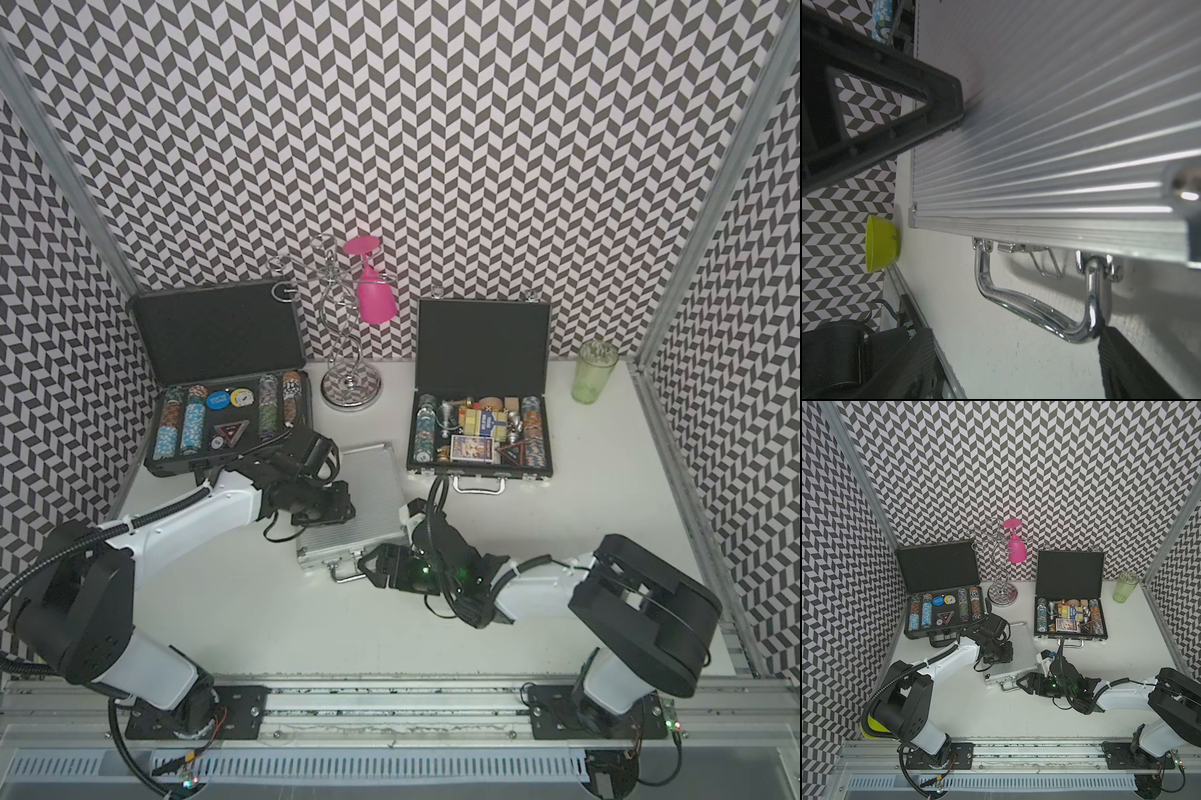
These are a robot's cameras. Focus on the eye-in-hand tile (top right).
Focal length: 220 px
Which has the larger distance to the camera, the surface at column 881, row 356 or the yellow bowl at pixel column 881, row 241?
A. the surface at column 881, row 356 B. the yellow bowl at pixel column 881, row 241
B
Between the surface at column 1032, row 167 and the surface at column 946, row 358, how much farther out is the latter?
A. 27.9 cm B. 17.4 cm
B
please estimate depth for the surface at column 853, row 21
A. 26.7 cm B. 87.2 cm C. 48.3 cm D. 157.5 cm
C
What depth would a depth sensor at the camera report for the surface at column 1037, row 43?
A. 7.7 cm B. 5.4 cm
A
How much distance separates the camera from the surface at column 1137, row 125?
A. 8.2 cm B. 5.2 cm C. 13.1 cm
B
